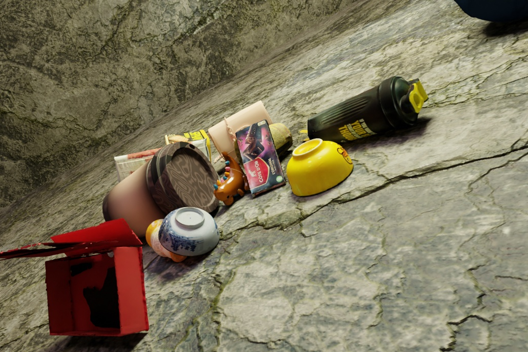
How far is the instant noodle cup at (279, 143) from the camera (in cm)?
105.1
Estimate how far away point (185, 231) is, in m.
0.818
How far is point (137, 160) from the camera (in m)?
1.093
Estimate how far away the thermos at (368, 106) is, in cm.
88.7
